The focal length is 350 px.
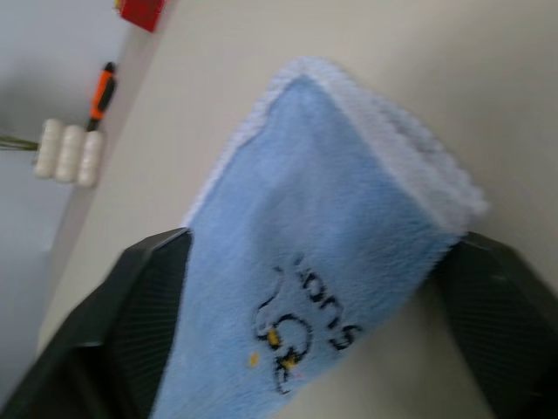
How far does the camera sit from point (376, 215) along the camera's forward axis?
3.61 inches

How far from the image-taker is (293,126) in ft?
0.448

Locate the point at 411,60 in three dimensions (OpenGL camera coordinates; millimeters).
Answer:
(41, 45, -104)

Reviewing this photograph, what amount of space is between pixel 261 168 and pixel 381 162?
6.5cm

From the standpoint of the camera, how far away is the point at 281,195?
13.5 centimetres

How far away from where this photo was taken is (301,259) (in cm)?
11.4

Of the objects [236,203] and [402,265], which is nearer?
[402,265]

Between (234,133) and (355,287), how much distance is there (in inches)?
4.40

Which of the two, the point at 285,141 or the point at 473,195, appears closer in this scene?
the point at 473,195

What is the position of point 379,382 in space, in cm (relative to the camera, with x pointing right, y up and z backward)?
(2.7, -4.6, -9.2)

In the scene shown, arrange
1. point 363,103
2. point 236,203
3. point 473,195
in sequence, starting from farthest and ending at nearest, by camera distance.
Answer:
point 236,203 > point 363,103 > point 473,195

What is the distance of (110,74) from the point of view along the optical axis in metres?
0.529

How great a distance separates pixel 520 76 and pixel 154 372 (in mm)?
109

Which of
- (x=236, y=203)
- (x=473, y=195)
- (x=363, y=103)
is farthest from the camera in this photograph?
(x=236, y=203)

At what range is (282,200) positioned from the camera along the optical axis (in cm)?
13.5

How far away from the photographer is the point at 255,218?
147 mm

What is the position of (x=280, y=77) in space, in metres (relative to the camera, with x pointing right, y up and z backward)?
(0.001, 0.059, -0.153)

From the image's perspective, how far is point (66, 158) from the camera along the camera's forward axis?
0.488 meters

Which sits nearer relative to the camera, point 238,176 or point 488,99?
point 488,99

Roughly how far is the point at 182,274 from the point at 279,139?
2.89 inches

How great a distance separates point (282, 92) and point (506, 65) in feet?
0.280

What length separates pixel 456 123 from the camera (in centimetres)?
9.0

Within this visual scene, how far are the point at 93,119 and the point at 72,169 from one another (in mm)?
104
